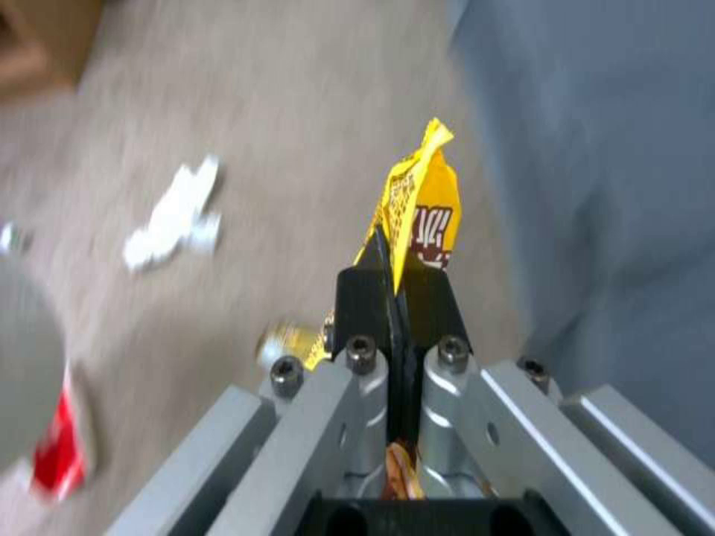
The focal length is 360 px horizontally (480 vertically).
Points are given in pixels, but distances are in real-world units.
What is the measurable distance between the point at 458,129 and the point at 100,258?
0.661 m

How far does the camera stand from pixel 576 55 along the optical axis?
0.818 ft

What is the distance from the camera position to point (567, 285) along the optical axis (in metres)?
0.230

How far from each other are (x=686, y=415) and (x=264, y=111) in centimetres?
71.4

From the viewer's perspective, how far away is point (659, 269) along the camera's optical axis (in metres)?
0.181

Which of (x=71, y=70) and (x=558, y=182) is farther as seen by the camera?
(x=71, y=70)

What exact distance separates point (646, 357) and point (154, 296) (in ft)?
2.087

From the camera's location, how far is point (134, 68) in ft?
2.889

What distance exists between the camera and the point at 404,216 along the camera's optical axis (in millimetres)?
119

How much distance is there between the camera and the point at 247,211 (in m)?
0.628

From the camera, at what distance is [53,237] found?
2.319ft

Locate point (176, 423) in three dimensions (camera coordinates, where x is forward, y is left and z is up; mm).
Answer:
(500, 253, -160)

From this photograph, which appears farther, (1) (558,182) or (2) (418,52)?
(2) (418,52)

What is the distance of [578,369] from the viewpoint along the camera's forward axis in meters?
0.216

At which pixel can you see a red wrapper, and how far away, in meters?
(59, 453), 0.511 meters

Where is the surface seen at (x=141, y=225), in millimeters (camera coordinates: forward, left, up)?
(666, 403, 63)

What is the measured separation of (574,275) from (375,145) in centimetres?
45.0

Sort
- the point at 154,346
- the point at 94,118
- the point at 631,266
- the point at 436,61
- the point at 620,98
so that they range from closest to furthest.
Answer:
1. the point at 631,266
2. the point at 620,98
3. the point at 154,346
4. the point at 436,61
5. the point at 94,118
